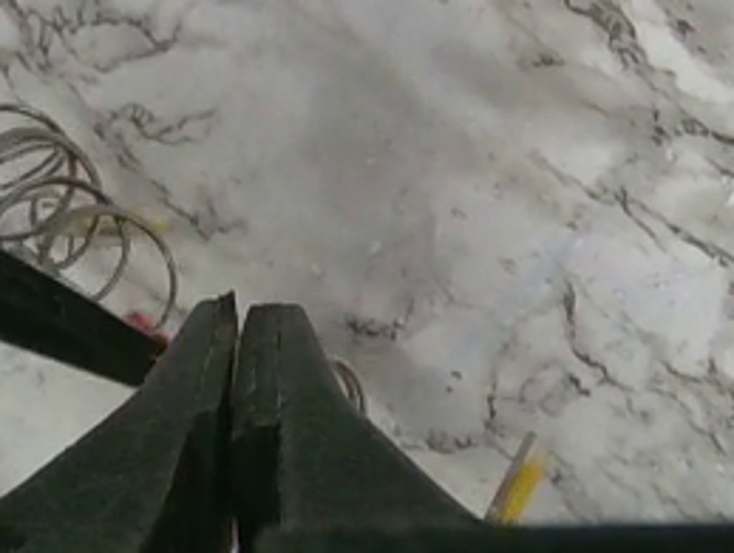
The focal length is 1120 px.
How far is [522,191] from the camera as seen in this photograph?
296 millimetres

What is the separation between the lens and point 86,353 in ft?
0.477

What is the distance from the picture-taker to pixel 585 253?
29.4 cm

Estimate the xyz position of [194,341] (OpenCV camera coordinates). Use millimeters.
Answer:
(-19, 7, 124)

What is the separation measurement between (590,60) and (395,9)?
0.054m

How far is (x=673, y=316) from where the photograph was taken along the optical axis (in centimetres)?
29.0

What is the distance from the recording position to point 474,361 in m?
0.297

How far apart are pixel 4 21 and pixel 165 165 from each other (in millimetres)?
67

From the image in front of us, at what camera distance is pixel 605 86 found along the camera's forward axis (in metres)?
0.294

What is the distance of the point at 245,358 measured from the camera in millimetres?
120

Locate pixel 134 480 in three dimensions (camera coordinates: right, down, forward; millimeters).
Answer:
(-18, 15, 86)

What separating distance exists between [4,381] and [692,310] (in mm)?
189

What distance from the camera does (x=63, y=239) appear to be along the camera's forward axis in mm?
314

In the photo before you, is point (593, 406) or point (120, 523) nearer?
point (120, 523)

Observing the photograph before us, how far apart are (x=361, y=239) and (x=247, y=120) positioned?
0.046 meters

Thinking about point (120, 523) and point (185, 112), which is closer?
point (120, 523)

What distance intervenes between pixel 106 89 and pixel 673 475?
184 mm

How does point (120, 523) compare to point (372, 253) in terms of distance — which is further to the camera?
point (372, 253)

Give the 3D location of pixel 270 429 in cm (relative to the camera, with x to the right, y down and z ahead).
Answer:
(-0.8, 1.3, 9.8)

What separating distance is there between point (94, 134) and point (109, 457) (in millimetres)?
236

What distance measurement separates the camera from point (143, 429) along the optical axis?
3.84 inches
